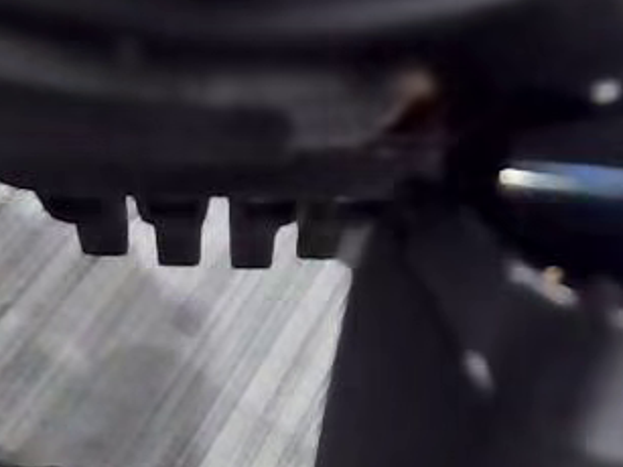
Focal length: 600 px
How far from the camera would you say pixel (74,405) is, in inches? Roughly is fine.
About 21 in
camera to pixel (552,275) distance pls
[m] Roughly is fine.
About 0.05 m
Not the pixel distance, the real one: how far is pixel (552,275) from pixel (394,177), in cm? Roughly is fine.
About 2 cm
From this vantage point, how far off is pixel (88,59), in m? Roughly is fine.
About 0.05 m
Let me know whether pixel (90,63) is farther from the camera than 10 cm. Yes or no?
No
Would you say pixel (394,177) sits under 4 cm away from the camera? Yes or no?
No
